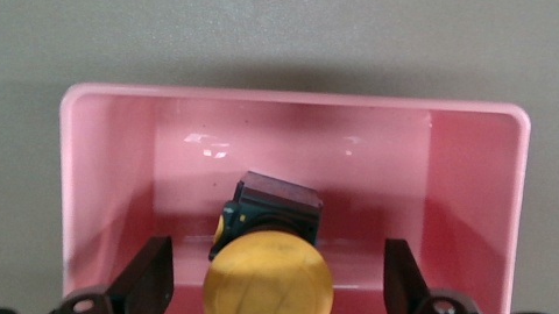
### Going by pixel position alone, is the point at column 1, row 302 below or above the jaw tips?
below

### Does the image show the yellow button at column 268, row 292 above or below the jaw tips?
below

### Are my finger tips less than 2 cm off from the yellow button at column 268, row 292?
nope

